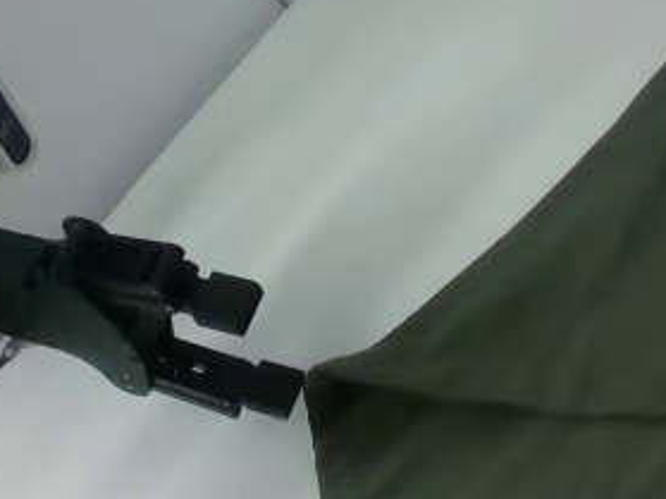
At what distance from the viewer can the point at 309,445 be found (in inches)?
22.26

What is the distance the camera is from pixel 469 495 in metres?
0.464

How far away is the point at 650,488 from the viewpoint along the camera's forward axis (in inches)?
16.16

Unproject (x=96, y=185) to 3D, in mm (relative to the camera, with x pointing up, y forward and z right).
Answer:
(42, 936, -154)

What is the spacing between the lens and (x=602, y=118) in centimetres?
57.0

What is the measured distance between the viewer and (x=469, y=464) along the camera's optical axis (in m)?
0.473

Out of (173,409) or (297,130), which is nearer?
(173,409)

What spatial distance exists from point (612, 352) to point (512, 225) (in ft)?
0.395

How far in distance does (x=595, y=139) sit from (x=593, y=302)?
0.363 ft

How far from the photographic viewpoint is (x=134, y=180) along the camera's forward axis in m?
0.944

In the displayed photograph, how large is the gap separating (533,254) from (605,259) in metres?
0.033

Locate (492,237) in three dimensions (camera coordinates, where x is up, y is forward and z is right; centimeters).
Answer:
(0.5, 57.1, 6.2)

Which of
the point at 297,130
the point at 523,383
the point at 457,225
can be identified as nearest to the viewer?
the point at 523,383

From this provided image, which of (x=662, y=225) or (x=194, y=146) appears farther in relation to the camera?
(x=194, y=146)

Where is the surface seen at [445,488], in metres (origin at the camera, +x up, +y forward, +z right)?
(-0.076, 0.473, 0.036)

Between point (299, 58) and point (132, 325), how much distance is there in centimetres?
36.7

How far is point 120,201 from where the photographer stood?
0.923m

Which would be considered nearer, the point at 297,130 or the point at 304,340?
the point at 304,340

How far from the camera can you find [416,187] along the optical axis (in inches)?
25.28

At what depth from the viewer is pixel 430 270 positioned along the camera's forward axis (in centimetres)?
58.7

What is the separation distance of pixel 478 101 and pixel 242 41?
1.092ft

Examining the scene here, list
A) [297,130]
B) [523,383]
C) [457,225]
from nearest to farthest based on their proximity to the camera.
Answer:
1. [523,383]
2. [457,225]
3. [297,130]
